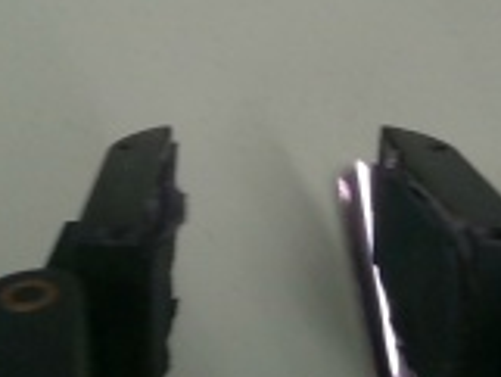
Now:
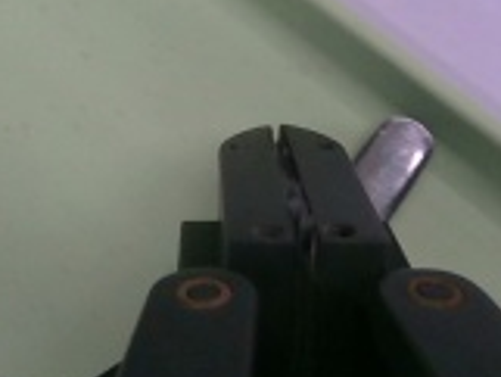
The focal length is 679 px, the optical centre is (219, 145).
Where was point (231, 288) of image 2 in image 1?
on the gripper
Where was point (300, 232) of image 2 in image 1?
on the gripper
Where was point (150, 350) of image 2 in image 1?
on the gripper
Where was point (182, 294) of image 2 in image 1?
on the gripper
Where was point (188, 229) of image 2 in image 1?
on the gripper
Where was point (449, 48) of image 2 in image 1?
out of view
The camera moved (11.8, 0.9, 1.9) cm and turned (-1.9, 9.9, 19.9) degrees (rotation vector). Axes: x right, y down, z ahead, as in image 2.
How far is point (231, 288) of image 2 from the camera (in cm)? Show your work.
Match in image 1: it moves with the camera, so can't triangulate
Estimated depth: about 7.3 cm
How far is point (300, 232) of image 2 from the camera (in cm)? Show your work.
Match in image 1: it moves with the camera, so can't triangulate
Estimated depth: about 8.0 cm
